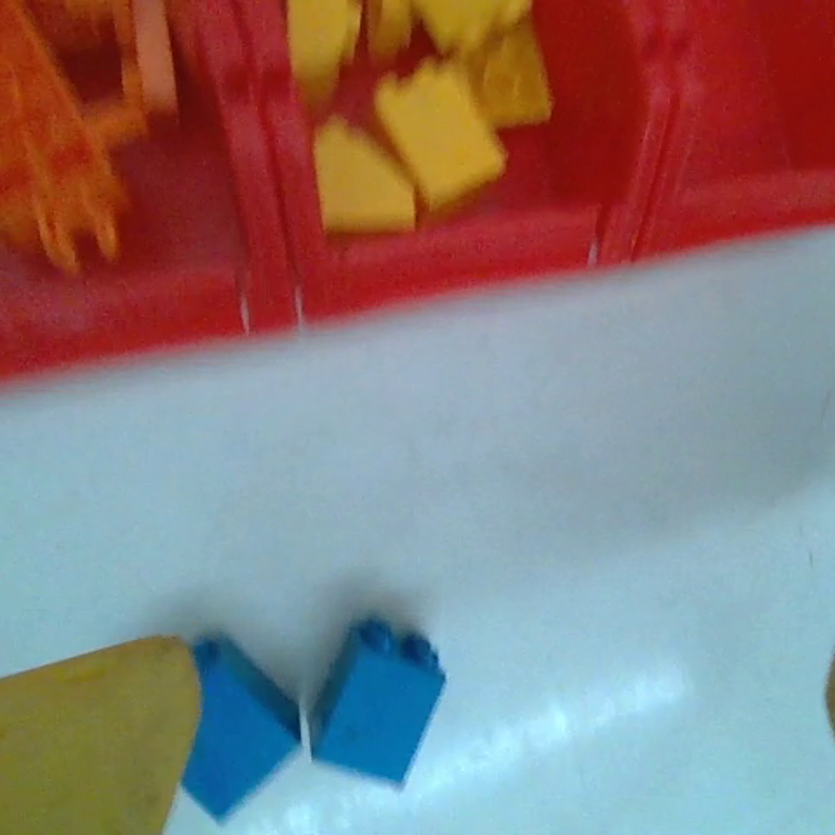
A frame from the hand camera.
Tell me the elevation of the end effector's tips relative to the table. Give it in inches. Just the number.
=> 6.5
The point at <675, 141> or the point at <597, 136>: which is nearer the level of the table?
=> point at <597, 136>
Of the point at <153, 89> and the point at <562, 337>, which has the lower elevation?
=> point at <562, 337>
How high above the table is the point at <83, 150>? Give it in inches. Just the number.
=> 2.1
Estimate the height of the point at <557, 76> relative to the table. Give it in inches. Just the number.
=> 1.2
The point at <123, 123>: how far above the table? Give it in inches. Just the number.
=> 2.1
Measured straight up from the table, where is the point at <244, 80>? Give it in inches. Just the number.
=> 3.1
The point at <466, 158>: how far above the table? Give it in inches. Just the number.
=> 1.4
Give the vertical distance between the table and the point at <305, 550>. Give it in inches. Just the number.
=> 0.0
